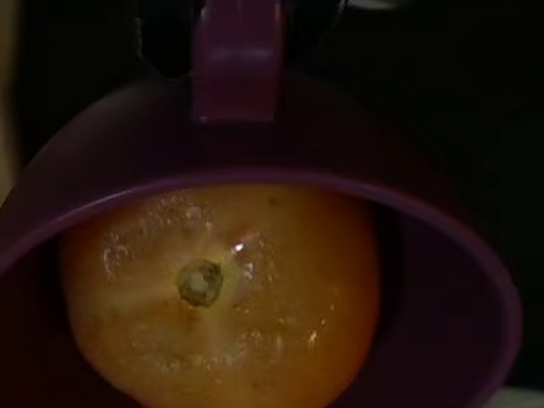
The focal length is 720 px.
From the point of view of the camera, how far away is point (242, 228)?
0.109 meters

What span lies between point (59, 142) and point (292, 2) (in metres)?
0.044

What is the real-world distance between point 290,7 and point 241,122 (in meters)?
0.014

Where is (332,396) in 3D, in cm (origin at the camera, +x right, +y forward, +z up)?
(0.9, 12.5, -3.1)

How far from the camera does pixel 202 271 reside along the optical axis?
110 mm

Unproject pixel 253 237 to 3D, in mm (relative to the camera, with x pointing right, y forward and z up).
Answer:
(-3, 110, -5)

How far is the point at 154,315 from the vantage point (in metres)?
0.115

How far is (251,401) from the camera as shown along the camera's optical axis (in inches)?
4.72

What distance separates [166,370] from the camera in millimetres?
118

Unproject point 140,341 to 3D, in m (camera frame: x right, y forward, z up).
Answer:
(-0.021, 0.117, -0.022)

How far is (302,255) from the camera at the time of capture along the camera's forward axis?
4.50 inches

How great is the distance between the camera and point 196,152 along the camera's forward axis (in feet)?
0.247

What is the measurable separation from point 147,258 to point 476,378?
55 mm

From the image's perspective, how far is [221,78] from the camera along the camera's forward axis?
7.5cm

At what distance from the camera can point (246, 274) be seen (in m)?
0.112
